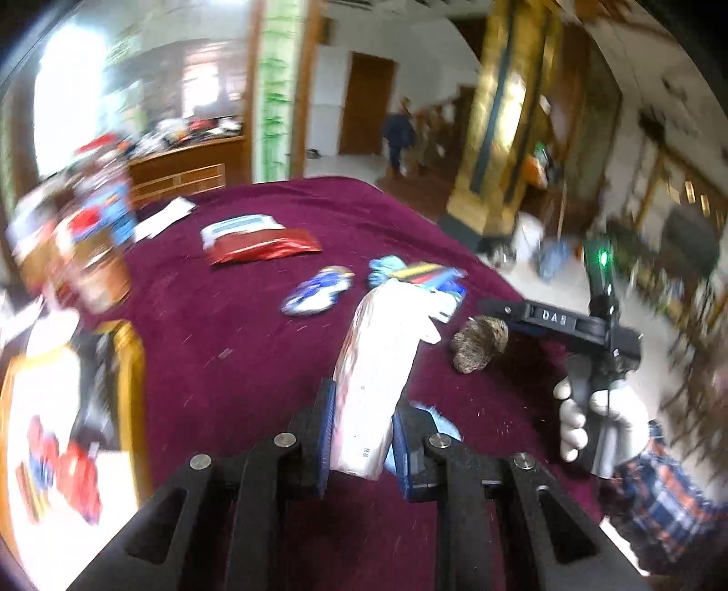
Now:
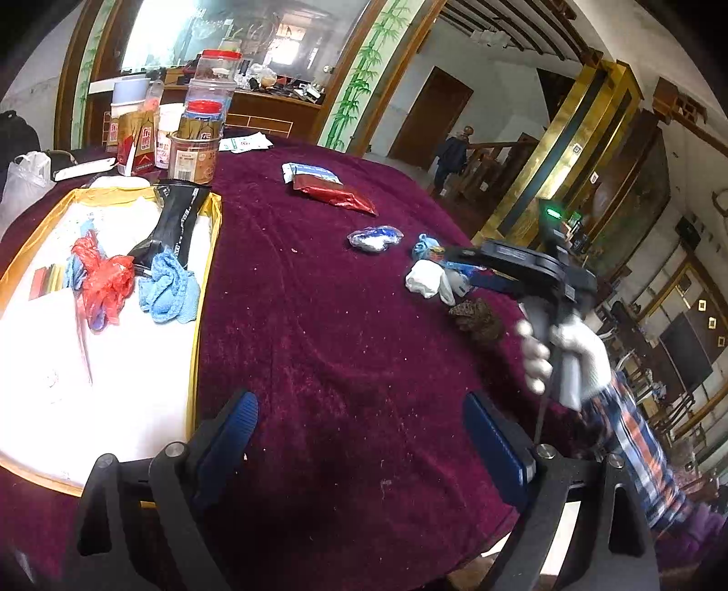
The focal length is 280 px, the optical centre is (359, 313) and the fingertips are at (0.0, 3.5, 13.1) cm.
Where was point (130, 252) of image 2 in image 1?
[71, 434]
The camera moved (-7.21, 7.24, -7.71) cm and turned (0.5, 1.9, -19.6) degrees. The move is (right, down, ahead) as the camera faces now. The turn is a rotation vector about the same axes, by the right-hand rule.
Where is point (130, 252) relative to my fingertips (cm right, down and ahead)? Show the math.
Same point in image 1: (71, 434)
Lens distortion: too large to triangulate
Depth ≈ 19.8 cm
Right of the camera ≈ -22.2 cm
Down from the camera ≈ -5.9 cm
From the fingertips = (right, down, depth) − fingertips = (-22.2, -5.9, 19.8) − (0.0, 3.5, 13.1) = (-22.2, -9.4, 6.7) cm
Between the fingers? no
